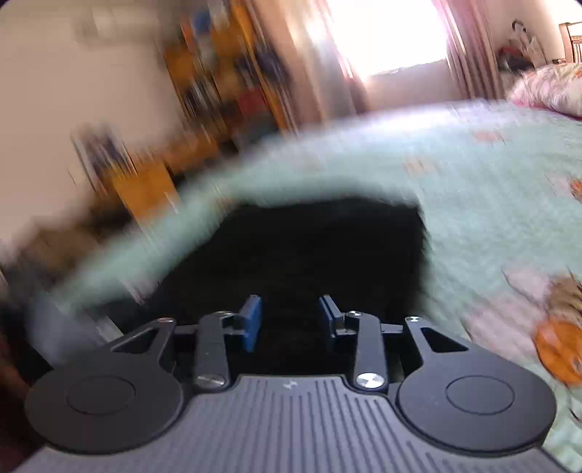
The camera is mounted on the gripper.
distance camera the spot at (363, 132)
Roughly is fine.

114 cm

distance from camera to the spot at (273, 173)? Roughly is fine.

93 cm

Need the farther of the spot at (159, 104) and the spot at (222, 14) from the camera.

The spot at (159, 104)

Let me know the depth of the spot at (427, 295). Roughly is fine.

23 cm

